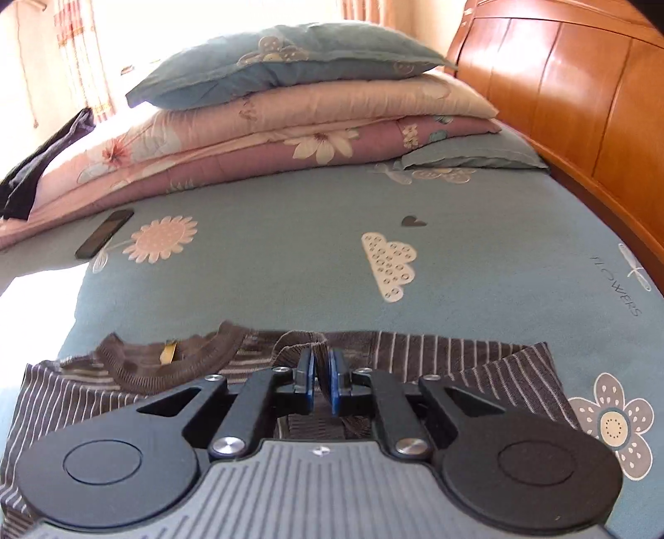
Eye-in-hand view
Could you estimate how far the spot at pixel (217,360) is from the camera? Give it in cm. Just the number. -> 30.2
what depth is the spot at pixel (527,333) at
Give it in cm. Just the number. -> 30.2
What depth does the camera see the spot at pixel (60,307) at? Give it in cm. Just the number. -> 39.4
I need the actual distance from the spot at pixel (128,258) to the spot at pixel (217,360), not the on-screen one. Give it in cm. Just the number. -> 31.5
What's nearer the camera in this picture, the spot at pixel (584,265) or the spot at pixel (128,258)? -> spot at pixel (584,265)
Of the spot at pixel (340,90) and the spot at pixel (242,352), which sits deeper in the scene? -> spot at pixel (340,90)
